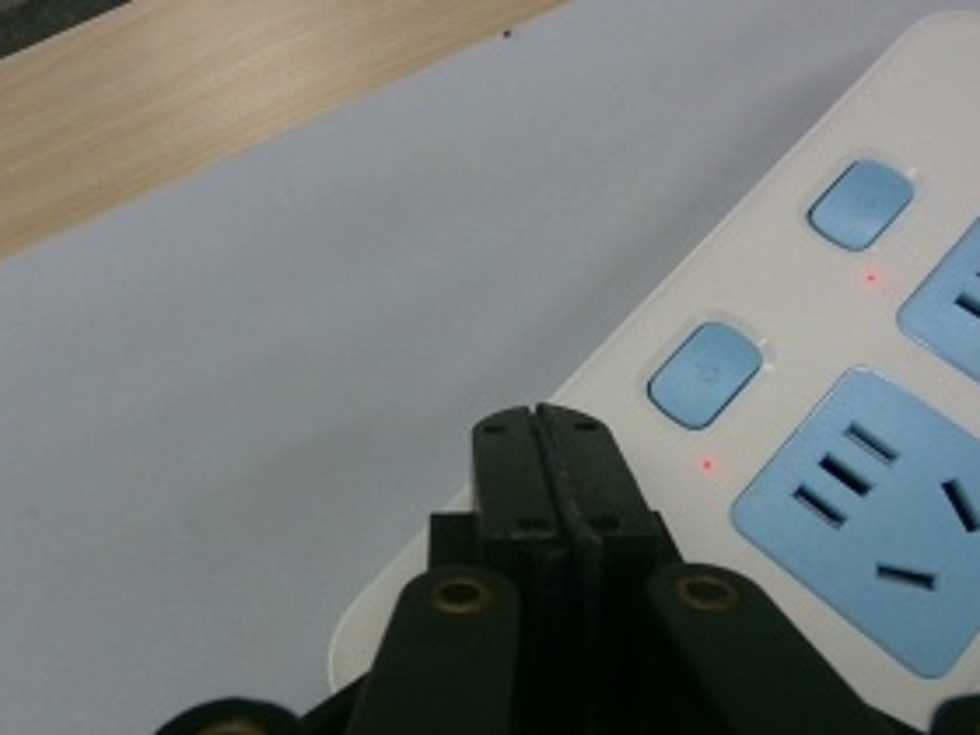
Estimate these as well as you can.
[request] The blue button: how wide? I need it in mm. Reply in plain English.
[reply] Measured across, the blue button comes to 11 mm.
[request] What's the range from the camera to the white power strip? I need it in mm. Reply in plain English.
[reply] The distance between the lens and the white power strip is 112 mm.
